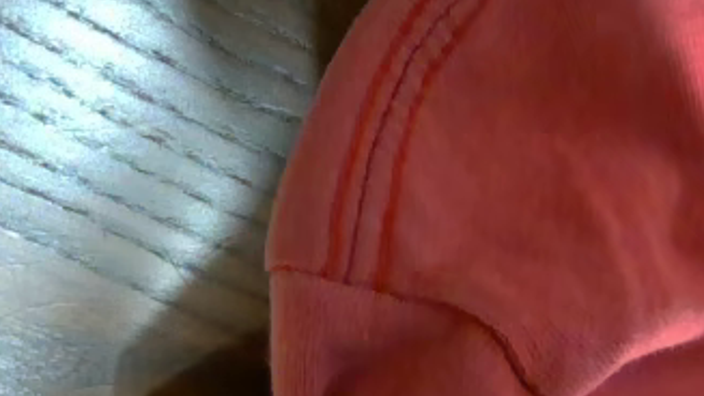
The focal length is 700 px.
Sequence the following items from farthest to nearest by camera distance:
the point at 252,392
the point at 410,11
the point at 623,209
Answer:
the point at 252,392, the point at 623,209, the point at 410,11

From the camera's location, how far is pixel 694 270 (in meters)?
0.13

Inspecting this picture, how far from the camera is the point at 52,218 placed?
119 millimetres

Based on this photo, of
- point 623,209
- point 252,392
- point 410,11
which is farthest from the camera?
point 252,392

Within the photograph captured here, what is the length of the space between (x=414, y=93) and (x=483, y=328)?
0.04 metres

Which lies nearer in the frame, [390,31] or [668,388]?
[390,31]

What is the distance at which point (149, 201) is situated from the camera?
119mm

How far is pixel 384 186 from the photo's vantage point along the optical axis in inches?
4.26

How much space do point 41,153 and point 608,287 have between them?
0.10 meters

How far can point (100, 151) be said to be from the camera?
11.3 cm

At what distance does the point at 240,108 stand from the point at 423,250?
0.04 metres

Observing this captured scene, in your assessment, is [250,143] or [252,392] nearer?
[250,143]

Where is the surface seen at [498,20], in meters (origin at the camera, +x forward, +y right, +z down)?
(0.105, 0.021, -0.026)

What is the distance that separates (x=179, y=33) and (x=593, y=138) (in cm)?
6.8

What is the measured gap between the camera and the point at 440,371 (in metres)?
0.11

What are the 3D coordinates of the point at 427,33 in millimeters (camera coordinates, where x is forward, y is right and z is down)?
(103, 11, -24)

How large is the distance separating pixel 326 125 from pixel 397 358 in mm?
37

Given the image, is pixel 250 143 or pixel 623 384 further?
pixel 623 384

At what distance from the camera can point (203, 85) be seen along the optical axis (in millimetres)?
109

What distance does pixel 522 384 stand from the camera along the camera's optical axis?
12.1 cm

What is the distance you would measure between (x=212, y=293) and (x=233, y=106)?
1.54 inches

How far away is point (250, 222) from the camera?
12.4cm

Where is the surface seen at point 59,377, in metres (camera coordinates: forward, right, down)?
(0.140, -0.061, 0.037)
